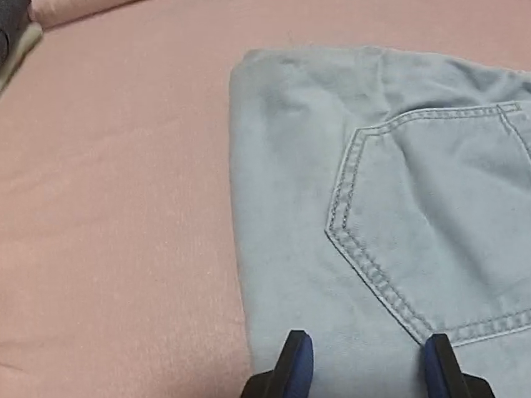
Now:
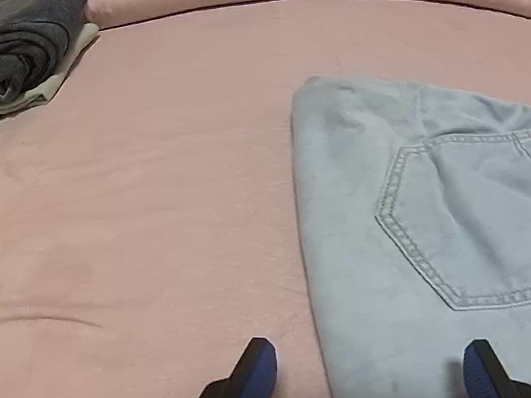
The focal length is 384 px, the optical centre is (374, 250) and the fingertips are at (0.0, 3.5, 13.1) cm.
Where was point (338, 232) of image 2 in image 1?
[281, 254]
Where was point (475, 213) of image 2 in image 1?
[453, 213]
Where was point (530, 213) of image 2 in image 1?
[520, 209]
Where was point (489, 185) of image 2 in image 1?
[469, 174]
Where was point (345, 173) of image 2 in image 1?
[288, 172]
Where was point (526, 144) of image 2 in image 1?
[515, 118]
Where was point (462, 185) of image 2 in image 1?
[436, 177]
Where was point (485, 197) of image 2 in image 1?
[464, 191]
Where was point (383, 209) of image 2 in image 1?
[335, 219]
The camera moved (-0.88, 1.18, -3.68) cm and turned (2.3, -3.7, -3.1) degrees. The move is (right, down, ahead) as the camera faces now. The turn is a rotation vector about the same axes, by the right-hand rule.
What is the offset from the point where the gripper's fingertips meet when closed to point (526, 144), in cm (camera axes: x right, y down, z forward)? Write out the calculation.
Same point in image 1: (515, 118)
Lens distortion: too large to triangulate
Estimated depth ≈ 21.0 cm
Right of the camera ≈ 9.1 cm
Down from the camera ≈ -6.3 cm
From the fingertips = (right, down, depth) - fingertips = (9.1, -6.3, 21.0) - (0.0, 3.5, 13.1) = (9.1, -9.8, 7.9) cm
Between the fingers? no
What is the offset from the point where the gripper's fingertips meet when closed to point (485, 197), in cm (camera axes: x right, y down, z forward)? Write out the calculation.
Same point in image 1: (464, 191)
Lens distortion: too large to triangulate
Estimated depth ≈ 18.7 cm
Right of the camera ≈ 5.6 cm
Down from the camera ≈ -2.7 cm
From the fingertips = (right, down, depth) - fingertips = (5.6, -2.7, 18.7) - (0.0, 3.5, 13.1) = (5.6, -6.2, 5.6) cm
Between the fingers? no
